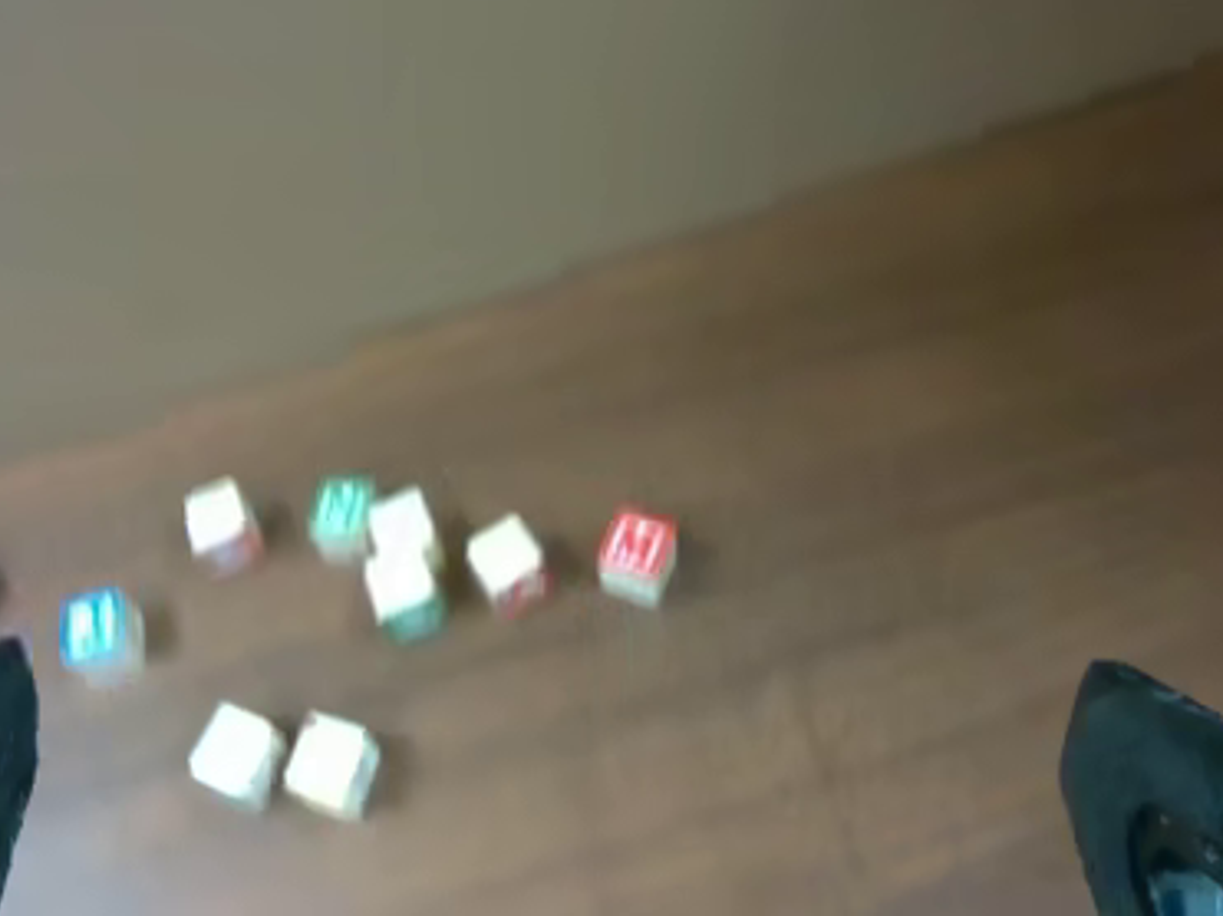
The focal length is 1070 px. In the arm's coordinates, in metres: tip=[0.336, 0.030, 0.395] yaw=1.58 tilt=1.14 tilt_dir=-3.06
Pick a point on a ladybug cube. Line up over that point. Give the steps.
Ladybug cube: pixel (637, 555)
Where the gripper would land: below the image
Offset right in the image ≈ -0.015 m
Offset up in the image ≈ 0.215 m
Image right, in the arm's axes = (cos(yaw), sin(yaw)) = (cos(1.58), sin(1.58)) = (-0.009, 1.000)
Image up, in the arm's axes = (-sin(yaw), cos(yaw)) = (-1.000, -0.009)
Move = offset right · image right + offset up · image up = -0.015 · (-0.009, 1.000) + 0.215 · (-1.000, -0.009) = (-0.215, -0.017) m
Goal = tip + move = (0.336, 0.030) + (-0.215, -0.017) = (0.121, 0.013) m
Distance to move = √((-0.215)² + (-0.017)²) = 0.216 m
Lined up already (within 0.02 m)? 0.216 ≥ 0.02, so no
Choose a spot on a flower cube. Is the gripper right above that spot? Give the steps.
Flower cube: pixel (331, 779)
Where the gripper would land: below the image
Offset right in the image ≈ -0.156 m
Offset up in the image ≈ 0.115 m
Image right, in the arm's axes = (cos(yaw), sin(yaw)) = (cos(1.58), sin(1.58)) = (-0.009, 1.000)
Image up, in the arm's axes = (-sin(yaw), cos(yaw)) = (-1.000, -0.009)
Move = offset right · image right + offset up · image up = -0.156 · (-0.009, 1.000) + 0.115 · (-1.000, -0.009) = (-0.114, -0.157) m
Goal = tip + move = (0.336, 0.030) + (-0.114, -0.157) = (0.222, -0.127) m
Distance to move = √((-0.114)² + (-0.157)²) = 0.194 m
Lined up (within 0.02 m)? 0.194 ≥ 0.02, so no
